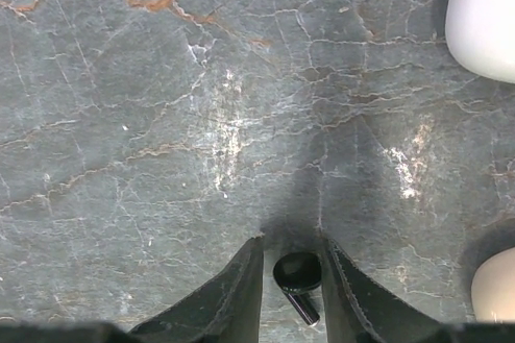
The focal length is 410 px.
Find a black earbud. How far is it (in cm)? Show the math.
Pixel: (298, 276)
Opposite edges: (297, 252), (297, 311)
Size in the image = 311 − 252 = 59 px
Real size ≈ 2.3 cm
Depth = focal length × real size ÷ size in the image = 410 × 2.3 ÷ 59 = 16.0 cm
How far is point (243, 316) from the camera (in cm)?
9.0
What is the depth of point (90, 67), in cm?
14.3
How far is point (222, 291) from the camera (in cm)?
9.6
